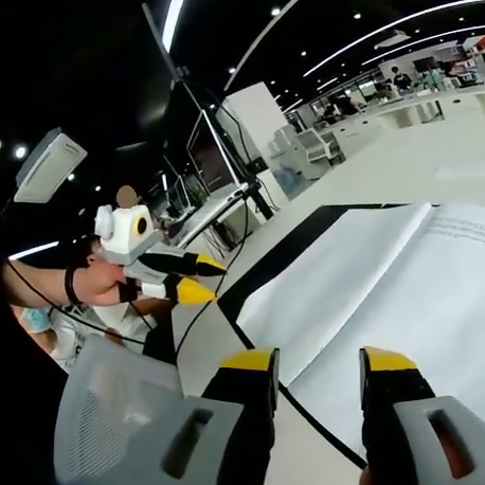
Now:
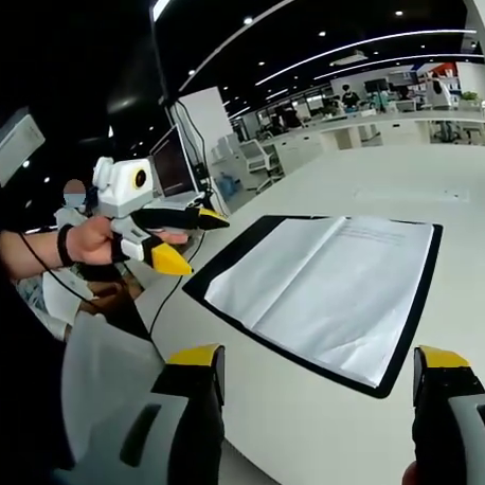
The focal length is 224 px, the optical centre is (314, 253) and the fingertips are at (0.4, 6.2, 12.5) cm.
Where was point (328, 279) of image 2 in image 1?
[423, 297]
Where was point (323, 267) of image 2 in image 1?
[413, 279]
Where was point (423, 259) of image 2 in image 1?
out of view
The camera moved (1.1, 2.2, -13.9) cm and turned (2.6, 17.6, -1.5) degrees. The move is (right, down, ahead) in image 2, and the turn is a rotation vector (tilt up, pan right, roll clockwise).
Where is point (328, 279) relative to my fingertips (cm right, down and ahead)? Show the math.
Match in image 1: (423, 297)
Lens distortion: too large to triangulate
Depth ≈ 33.3 cm
Right of the camera = (x - centre x) * depth / focal length = (328 - 314) * 33.3 / 224 = 2.1 cm
Down from the camera = (y - centre y) * depth / focal length = (279 - 253) * 33.3 / 224 = 3.9 cm
From the fingertips = (right, down, depth) - fingertips = (2.1, 3.9, 33.3) - (0.4, 6.2, 12.5) = (1.7, -2.3, 20.8) cm
Is that point where the fingertips would close? no
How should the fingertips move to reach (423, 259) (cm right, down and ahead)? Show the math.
Match in image 1: out of view, so can't triangulate
Depth ≈ 31.2 cm
Right of the camera ≈ 16.4 cm
Down from the camera ≈ 0.9 cm
From the fingertips = (right, down, depth) - fingertips = (16.4, 0.9, 31.2) - (0.4, 6.2, 12.5) = (16.0, -5.3, 18.7) cm
Is that point where the fingertips would close? no
